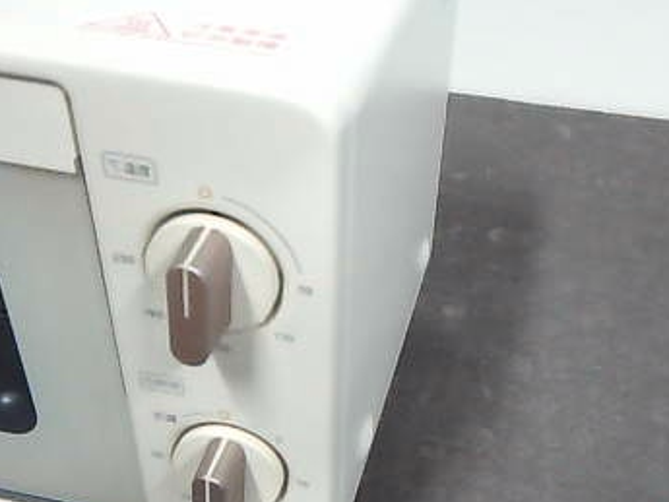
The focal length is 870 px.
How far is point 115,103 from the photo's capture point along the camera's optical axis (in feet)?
0.673

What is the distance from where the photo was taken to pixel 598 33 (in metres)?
0.645

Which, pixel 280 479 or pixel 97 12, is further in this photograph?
pixel 280 479

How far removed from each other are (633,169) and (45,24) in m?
0.467

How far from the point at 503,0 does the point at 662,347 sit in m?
0.313

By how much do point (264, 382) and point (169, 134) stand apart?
0.249ft

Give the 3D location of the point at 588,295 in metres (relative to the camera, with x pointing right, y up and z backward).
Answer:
(0.141, -0.024, -0.478)

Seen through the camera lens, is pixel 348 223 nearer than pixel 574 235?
Yes

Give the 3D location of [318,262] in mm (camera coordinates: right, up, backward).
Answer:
(-4, -3, -216)

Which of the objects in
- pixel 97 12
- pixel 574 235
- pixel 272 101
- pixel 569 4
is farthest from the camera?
pixel 569 4

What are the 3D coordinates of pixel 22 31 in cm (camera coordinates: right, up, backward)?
(-7.3, 5.1, -21.6)

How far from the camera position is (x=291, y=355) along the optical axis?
236 millimetres

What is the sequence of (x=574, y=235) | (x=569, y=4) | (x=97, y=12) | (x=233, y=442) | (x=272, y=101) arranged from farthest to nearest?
(x=569, y=4)
(x=574, y=235)
(x=233, y=442)
(x=97, y=12)
(x=272, y=101)

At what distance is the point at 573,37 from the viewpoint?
25.58 inches

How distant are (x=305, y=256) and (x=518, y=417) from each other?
21.8cm

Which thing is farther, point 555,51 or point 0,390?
point 555,51

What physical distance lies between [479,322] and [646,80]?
300mm

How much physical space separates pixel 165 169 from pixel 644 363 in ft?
0.997

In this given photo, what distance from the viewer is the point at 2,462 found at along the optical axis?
11.96 inches

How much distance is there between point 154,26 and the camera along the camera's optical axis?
22.1 centimetres

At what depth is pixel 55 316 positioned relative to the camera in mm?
253

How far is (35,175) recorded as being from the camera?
0.735ft

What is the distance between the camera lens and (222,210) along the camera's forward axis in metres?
0.214
